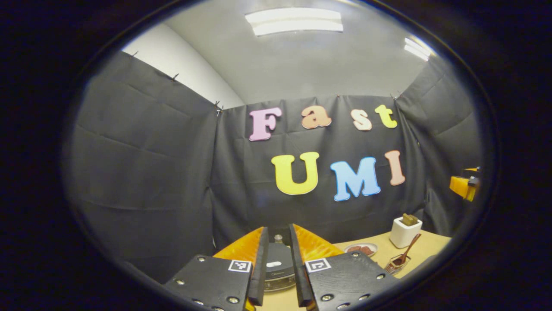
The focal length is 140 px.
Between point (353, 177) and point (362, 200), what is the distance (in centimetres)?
19.5

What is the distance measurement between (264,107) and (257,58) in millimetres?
1507

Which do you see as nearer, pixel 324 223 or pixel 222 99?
pixel 324 223

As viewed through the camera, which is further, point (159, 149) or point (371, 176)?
point (371, 176)

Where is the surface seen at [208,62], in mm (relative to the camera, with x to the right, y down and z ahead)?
(-1275, -2022, 1805)

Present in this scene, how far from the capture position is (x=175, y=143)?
0.79 meters

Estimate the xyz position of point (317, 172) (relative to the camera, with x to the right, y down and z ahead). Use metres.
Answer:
(0.284, 0.122, 0.915)

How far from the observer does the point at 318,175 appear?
910 mm

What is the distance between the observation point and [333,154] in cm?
93.2

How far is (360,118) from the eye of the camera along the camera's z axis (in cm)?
96.8

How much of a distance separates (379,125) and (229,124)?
1.38 metres

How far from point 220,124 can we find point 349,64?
7.579 feet

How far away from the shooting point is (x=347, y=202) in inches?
31.12

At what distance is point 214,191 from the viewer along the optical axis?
101.2cm

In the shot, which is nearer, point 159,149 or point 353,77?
point 159,149

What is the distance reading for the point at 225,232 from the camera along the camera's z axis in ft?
2.97

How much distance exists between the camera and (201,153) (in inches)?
40.37
